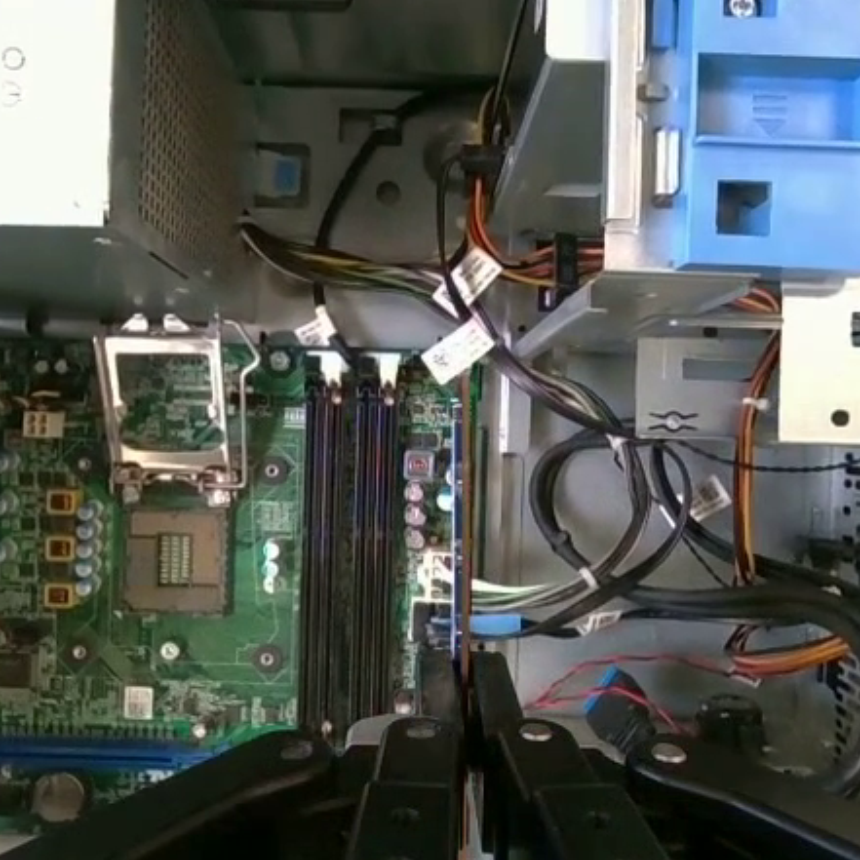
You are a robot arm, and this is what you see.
Does the processor socket fit in 2.3 centimeters of space side to side? (Y/N)
N

For this image, determine the depth of the processor socket.
31 centimeters

